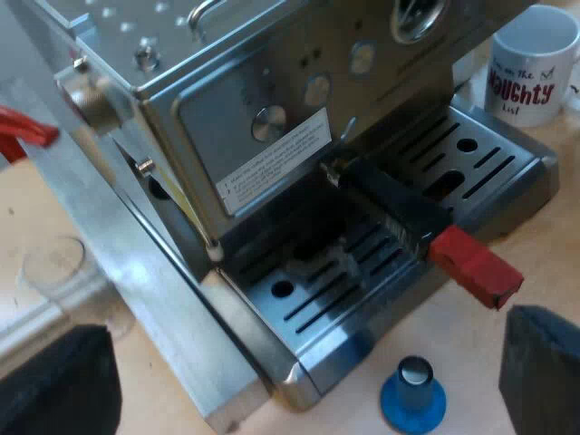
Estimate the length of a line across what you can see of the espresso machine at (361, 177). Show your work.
True size ≈ 44.6 cm
Edge pixels: (77, 222), (545, 148)
Size in pixels = √((545 - 77)² + (222 - 148)²) = 474 px
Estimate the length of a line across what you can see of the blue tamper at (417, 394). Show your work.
True size ≈ 4.9 cm
Edge pixels: (384, 412), (438, 383)
Size in pixels = √((438 - 384)² + (412 - 383)²) = 61 px
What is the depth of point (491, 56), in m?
0.559
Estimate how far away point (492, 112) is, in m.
0.602
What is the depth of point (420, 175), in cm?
50.2
